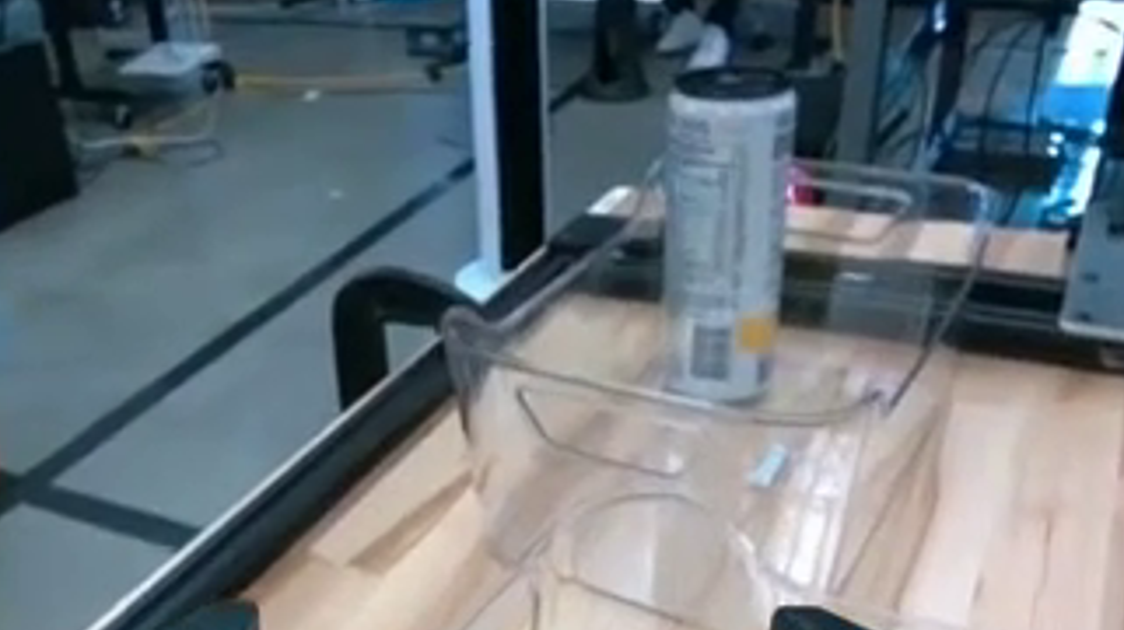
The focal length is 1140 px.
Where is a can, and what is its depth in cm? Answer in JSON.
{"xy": [730, 152], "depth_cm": 54.3}
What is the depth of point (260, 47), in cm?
524.7
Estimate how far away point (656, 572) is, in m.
0.482
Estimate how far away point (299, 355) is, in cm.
260.8
